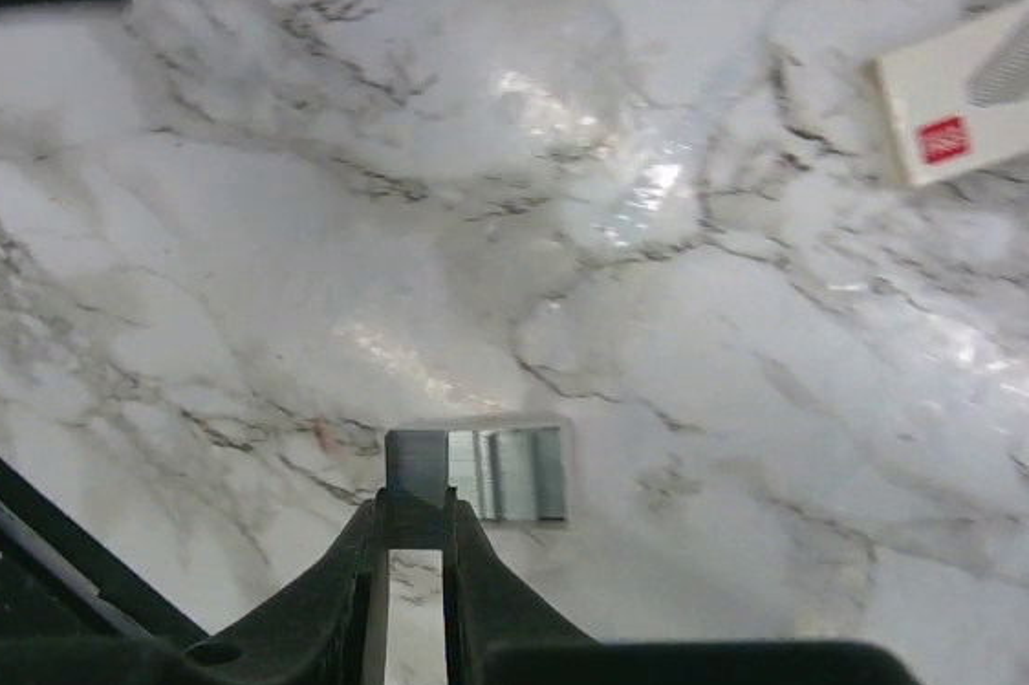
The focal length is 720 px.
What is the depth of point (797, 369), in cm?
18.5
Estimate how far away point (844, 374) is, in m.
0.18
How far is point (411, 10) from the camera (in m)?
0.20
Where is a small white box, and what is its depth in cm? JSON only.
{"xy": [953, 88], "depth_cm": 15.2}
